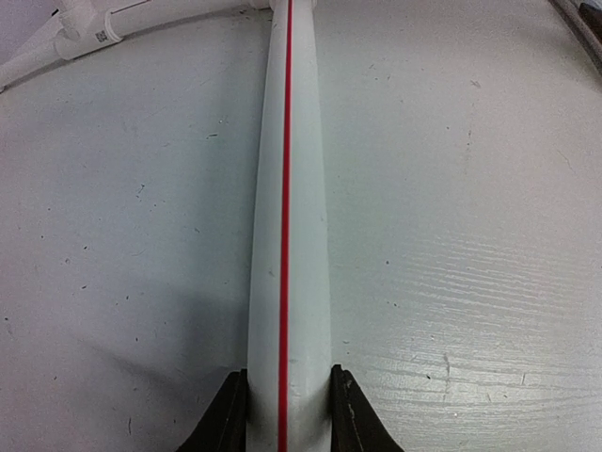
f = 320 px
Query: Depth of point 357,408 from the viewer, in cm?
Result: 7 cm
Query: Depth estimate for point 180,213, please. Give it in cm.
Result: 14 cm
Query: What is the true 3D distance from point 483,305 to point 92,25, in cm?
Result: 34 cm
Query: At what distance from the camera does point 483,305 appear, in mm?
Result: 104 mm
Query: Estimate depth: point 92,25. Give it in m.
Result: 0.21 m
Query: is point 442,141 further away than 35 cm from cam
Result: nope
